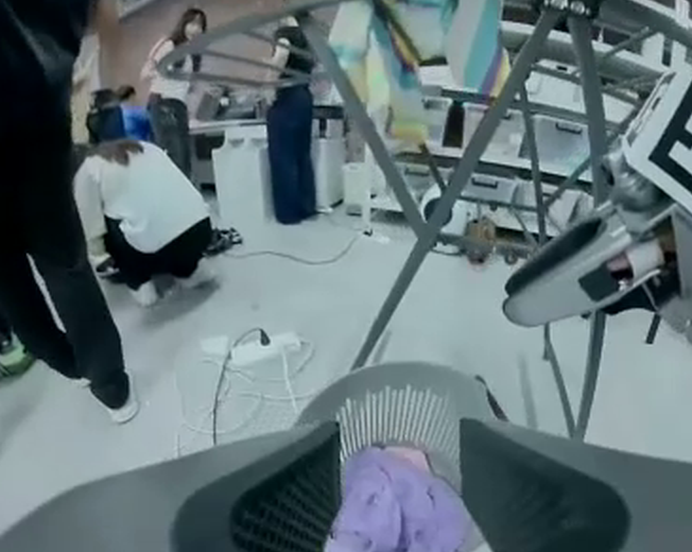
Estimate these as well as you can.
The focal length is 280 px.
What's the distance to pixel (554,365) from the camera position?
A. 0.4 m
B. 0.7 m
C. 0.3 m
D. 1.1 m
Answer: B. 0.7 m
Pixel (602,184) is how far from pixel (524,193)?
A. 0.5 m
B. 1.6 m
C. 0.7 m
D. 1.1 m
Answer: B. 1.6 m
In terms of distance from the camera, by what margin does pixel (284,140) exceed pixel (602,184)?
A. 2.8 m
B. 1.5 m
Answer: B. 1.5 m
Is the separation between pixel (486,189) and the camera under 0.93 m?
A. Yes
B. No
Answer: B. No
